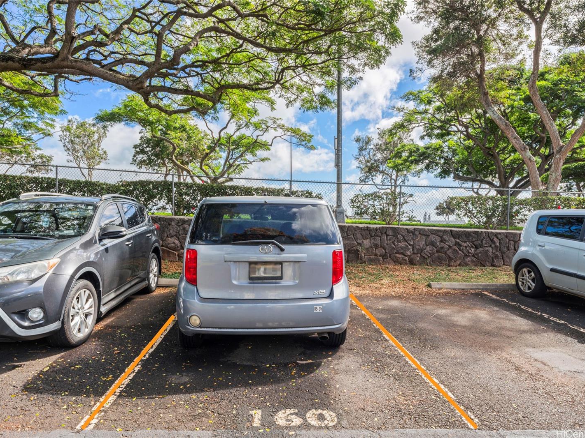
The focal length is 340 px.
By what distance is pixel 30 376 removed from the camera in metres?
3.07

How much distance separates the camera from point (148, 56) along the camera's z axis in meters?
11.5

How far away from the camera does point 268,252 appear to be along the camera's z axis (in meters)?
3.25

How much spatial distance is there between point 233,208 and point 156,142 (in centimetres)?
2668

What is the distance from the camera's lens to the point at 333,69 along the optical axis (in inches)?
416

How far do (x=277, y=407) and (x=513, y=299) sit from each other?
18.3 feet

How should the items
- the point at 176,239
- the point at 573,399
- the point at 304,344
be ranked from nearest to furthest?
1. the point at 573,399
2. the point at 304,344
3. the point at 176,239

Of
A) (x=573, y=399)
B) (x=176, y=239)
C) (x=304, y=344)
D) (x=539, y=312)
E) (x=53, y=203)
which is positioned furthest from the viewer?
(x=176, y=239)

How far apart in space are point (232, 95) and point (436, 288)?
10173 millimetres

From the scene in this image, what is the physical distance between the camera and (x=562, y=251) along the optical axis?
5814mm

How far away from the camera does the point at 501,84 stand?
1682cm

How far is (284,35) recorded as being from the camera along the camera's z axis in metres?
9.47

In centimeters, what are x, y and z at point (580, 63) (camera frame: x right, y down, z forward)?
(1259, -679, 1494)

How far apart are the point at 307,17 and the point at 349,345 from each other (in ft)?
27.2

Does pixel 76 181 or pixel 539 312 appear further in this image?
pixel 76 181

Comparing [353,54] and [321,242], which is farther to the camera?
[353,54]

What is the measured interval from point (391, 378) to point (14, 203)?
5344 millimetres

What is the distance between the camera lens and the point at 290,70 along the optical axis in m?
10.7

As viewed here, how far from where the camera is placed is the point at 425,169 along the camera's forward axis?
29.1 m

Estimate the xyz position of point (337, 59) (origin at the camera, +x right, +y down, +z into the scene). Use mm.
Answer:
(1293, -4613, 9786)

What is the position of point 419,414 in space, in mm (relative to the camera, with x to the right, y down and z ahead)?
(1003, 1549, 2681)

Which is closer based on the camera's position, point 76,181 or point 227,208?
point 227,208

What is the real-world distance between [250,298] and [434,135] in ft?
84.4
